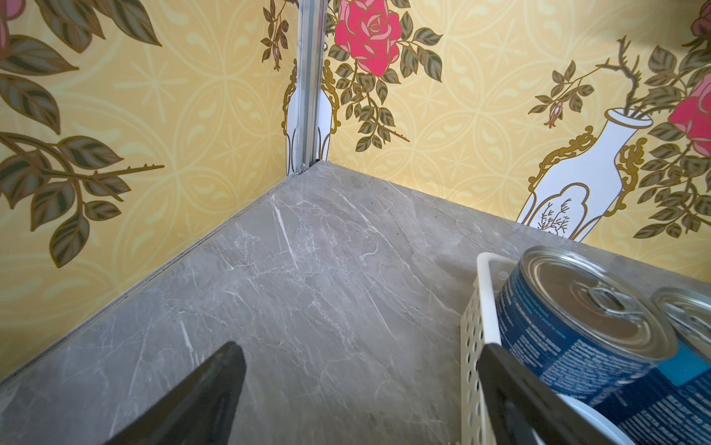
so is the dark can at (583, 329) left of the tool tip or what
A: Yes B: No
B
How far must the fingertips go to be at the white basket at (494, 266)?
A: 18.5 centimeters B: 10.0 centimeters C: 62.8 centimeters D: 34.1 centimeters
A
How far should I advance the hand so its fingertips are level with the dark can at (583, 329)?
A: 18.5 centimeters B: 3.6 centimeters C: 6.2 centimeters D: 10.7 centimeters
B
